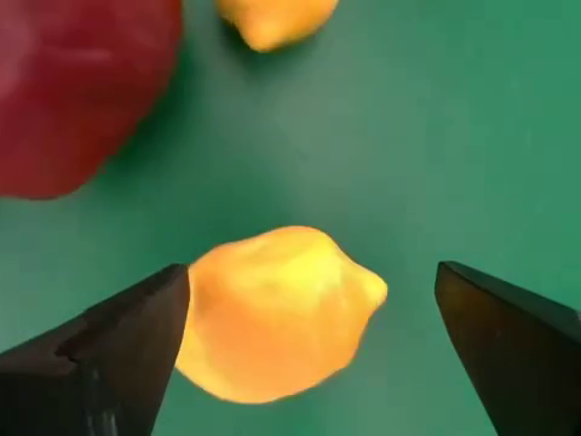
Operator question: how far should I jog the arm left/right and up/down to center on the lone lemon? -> 9 millimetres left; 14 millimetres down
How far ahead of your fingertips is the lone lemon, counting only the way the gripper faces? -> 7 millimetres
